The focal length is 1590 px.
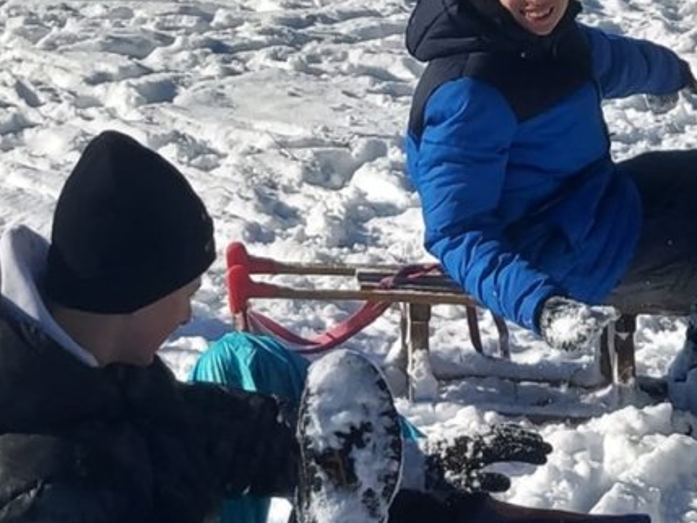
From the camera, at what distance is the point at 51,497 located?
6.71 ft

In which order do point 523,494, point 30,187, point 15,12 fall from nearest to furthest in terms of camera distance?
point 523,494, point 30,187, point 15,12

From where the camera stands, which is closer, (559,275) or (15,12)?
(559,275)

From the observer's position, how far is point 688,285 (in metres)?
3.74

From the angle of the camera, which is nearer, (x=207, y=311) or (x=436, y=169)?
(x=436, y=169)

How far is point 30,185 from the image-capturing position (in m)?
5.31

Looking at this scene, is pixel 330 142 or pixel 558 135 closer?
pixel 558 135

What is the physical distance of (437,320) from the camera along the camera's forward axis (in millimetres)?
4493

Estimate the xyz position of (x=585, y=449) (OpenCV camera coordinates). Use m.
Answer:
(0.54, 0.43, 3.71)

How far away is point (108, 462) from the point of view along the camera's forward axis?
2.11 metres

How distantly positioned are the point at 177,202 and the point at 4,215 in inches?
118

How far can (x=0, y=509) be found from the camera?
205 cm

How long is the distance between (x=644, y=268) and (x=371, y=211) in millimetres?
1580

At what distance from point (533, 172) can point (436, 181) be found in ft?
0.92

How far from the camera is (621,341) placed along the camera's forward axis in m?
3.99

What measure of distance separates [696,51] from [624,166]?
2872 mm

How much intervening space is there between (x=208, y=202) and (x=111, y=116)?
0.93 m

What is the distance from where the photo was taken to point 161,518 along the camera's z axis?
2216mm

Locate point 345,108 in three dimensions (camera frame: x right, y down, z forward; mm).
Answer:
(-12, -591, 6104)

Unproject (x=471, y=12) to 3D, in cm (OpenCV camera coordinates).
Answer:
(28, -57, 362)

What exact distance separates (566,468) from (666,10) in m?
4.08

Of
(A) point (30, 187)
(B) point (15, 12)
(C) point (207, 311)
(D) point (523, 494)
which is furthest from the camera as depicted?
(B) point (15, 12)

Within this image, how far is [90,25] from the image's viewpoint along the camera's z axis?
705 cm
